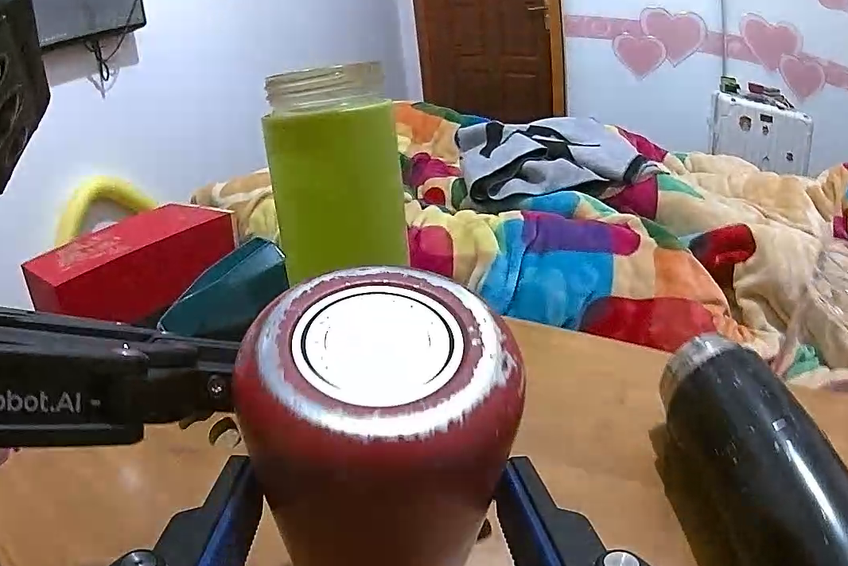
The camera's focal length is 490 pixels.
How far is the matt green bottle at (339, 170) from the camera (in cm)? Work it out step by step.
Physical size ~ 5.8 cm
Endpoints: (271, 180), (398, 163)
Apparent size = sqrt((398 - 271)**2 + (180 - 163)**2) = 128 px
Distance from the camera = focal length * physical size / apparent size = 490 * 5.8 / 128 = 22.2 cm
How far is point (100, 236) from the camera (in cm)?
61.4
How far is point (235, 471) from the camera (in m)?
0.104
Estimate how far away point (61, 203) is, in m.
1.141
